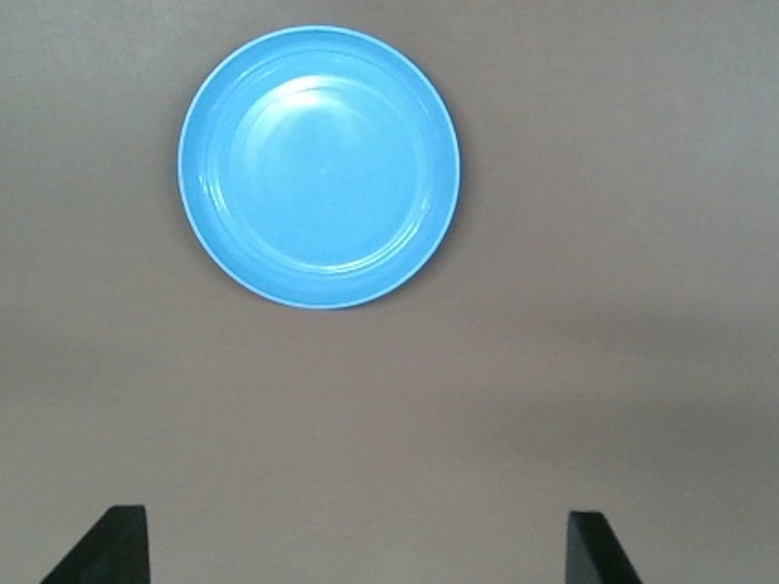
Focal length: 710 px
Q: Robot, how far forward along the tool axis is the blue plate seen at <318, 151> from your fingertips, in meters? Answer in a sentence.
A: The axial distance from the jaws to the blue plate seen at <318, 151> is 0.368 m.
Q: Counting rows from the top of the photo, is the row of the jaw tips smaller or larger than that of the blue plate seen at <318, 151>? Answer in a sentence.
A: The row number is larger for the jaw tips.
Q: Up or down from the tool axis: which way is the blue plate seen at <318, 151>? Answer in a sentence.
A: To aim directly at the blue plate seen at <318, 151>, the end effector must shift, in its own frame, up.
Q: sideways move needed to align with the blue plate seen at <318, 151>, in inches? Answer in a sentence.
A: The horizontal offset in the image from the tool tip to the blue plate seen at <318, 151> is 2.1 in left.
